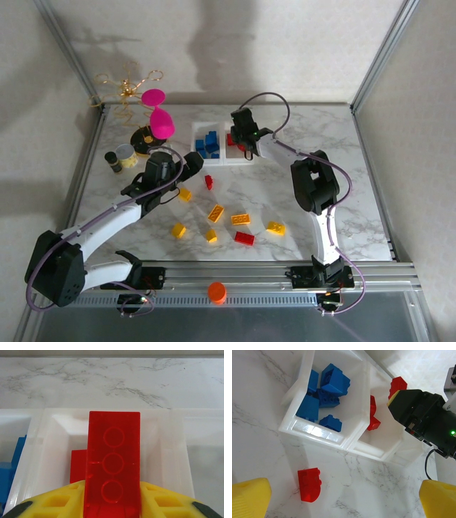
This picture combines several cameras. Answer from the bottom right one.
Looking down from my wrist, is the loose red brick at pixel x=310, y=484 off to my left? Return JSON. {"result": true}
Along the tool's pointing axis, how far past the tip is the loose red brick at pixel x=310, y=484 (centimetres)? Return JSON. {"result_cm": 8.6}
